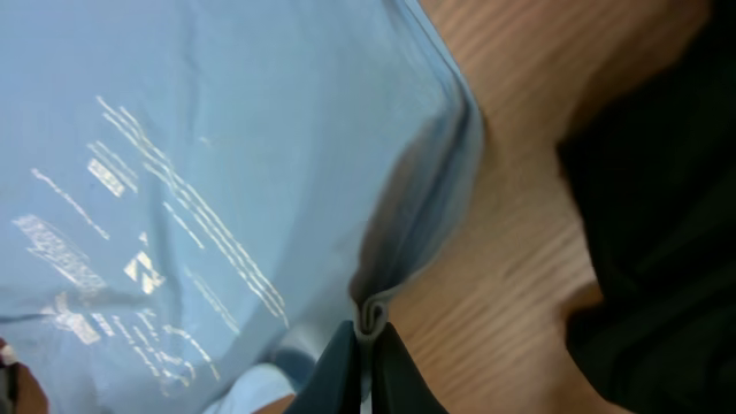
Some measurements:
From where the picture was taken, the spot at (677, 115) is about 7.7 in away.
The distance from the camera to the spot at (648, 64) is 8.2 in.
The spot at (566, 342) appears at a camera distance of 10.3 in.
